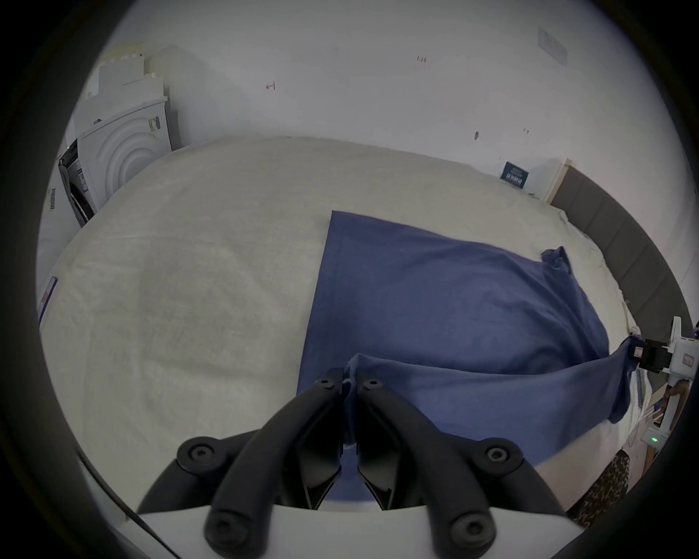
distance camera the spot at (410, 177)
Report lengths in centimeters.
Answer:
48.8 centimeters.
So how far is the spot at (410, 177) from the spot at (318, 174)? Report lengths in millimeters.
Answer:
240 millimeters.
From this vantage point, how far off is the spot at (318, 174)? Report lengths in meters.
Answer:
0.424 meters.
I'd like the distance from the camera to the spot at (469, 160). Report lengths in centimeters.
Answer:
80.6 centimeters.
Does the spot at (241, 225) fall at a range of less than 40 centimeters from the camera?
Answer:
Yes.
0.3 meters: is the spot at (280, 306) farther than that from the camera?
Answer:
No.
